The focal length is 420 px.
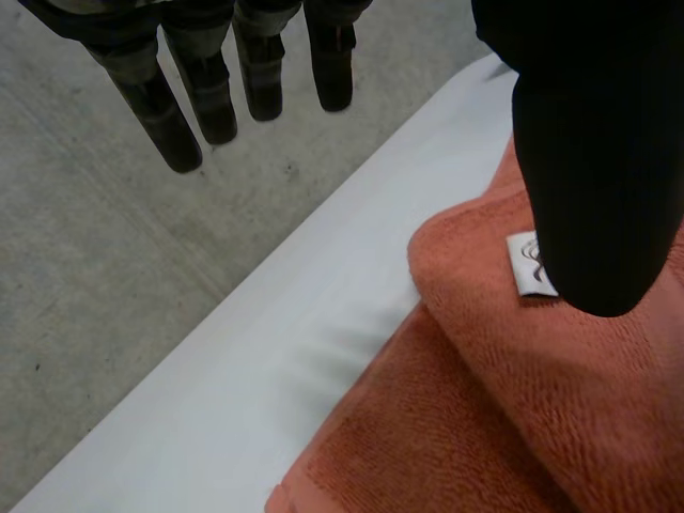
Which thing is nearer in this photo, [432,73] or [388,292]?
[388,292]

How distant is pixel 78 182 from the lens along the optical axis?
51.3 cm

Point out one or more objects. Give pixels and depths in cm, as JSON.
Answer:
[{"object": "label", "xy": [526, 263], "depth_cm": 18.3}, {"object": "towel", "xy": [501, 418], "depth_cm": 14.4}]

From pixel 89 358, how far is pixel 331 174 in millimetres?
438

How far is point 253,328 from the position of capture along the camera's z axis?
424mm

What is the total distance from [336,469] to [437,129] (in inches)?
19.83

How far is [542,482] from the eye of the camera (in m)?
0.12

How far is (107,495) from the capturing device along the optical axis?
33.9cm

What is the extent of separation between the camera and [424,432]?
0.535 feet

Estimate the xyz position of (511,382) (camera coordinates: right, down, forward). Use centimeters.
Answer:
(5.8, 4.2, 14.4)

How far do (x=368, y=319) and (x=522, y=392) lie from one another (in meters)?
0.16

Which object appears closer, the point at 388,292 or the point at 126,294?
the point at 388,292

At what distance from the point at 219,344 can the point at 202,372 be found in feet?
0.14

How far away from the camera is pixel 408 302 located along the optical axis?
0.910 feet

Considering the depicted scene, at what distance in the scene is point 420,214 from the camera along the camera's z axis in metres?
0.39

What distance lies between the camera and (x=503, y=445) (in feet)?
0.45

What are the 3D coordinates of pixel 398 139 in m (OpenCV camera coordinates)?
(0.091, -0.200, 0.694)

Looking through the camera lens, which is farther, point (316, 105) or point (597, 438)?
point (316, 105)
